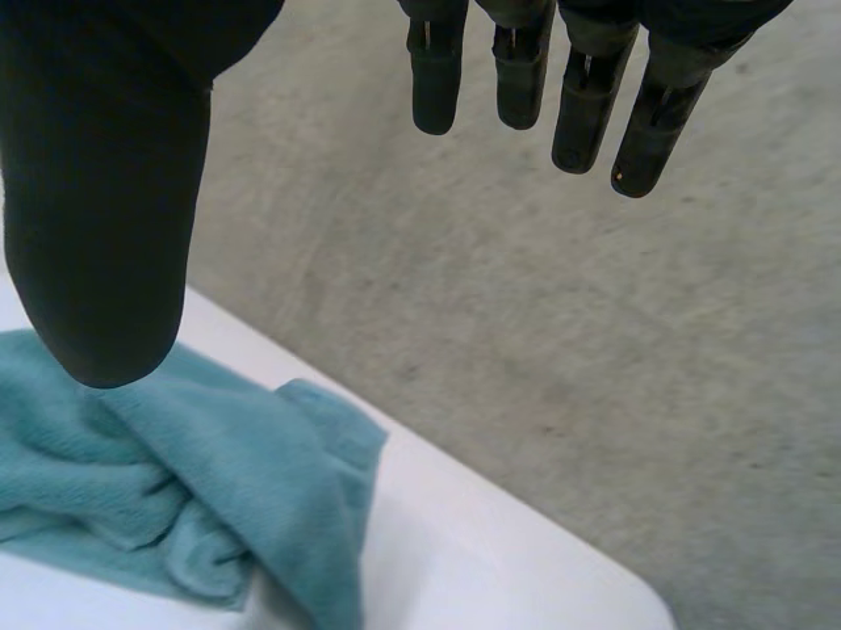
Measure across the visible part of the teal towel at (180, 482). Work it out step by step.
Actual span ≈ 18.4 cm
Edge pixels: (156, 592), (207, 360)
Span in pixels = √((207 - 156)² + (592 - 360)²) = 238 px
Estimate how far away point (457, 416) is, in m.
0.725
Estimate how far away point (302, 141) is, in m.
0.724
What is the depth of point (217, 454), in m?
0.357
